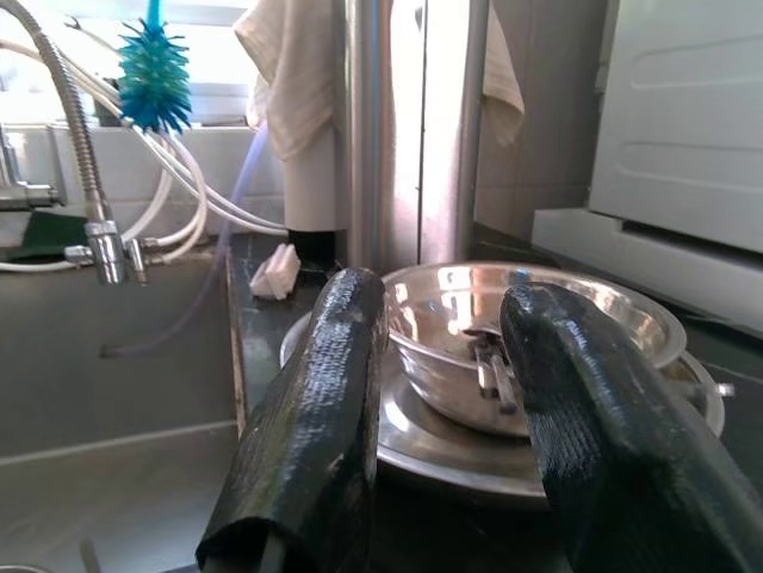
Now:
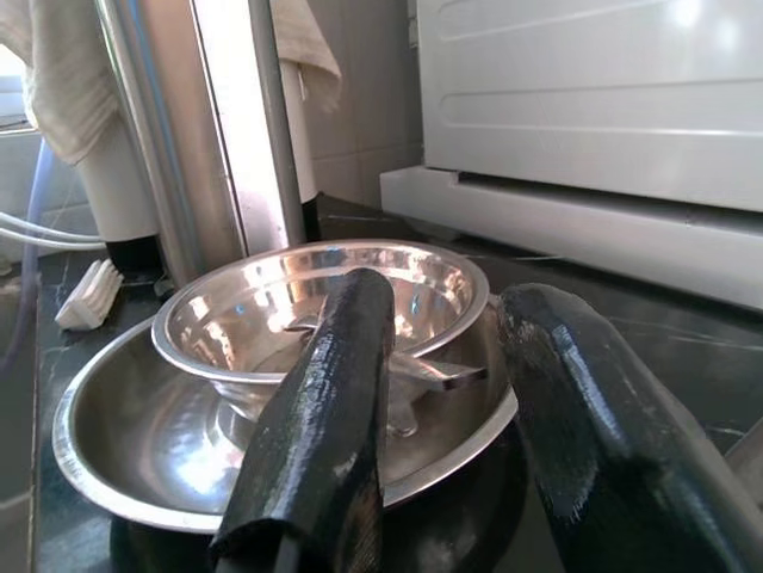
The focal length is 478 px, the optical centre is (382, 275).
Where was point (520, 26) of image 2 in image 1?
[728, 82]
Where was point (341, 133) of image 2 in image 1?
[503, 166]
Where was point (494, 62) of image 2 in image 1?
[688, 115]
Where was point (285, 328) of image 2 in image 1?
[465, 331]
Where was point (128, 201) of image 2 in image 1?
[317, 197]
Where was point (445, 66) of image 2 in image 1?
[630, 114]
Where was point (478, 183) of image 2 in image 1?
[645, 234]
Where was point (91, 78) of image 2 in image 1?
[314, 91]
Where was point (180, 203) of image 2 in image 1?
[372, 205]
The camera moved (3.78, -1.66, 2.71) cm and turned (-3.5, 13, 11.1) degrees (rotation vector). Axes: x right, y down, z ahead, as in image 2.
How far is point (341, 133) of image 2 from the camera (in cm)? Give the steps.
Same point in image 1: (503, 166)
Lens distortion: small
Corrected for the turn = (503, 166) rotated by (3.5, -13, -11.1) degrees = (368, 127)
Disparity in x = 368 - 341 = 27 px
Pixels from centre = 368 - 382 = -14 px
Depth = (focal length × move right - pixels from centre × move ahead) / disparity = (478 × 3.78 - (-14) × 2.71) / 27 = (1806.84 - (-37.94)) / 27 = 1844.78 / 27 = 68.3 cm
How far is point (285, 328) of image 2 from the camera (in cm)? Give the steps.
Same point in image 1: (465, 331)
Lens distortion: small
Corrected for the turn = (465, 331) rotated by (3.5, -13, -11.1) degrees = (362, 295)
Disparity in x = 362 - 285 = 77 px
Pixels from centre = 362 - 382 = -20 px
Depth = (focal length × move right - pixels from centre × move ahead) / disparity = (478 × 3.78 - (-20) × 2.71) / 77 = (1806.84 - (-54.2)) / 77 = 1861.04 / 77 = 24.2 cm
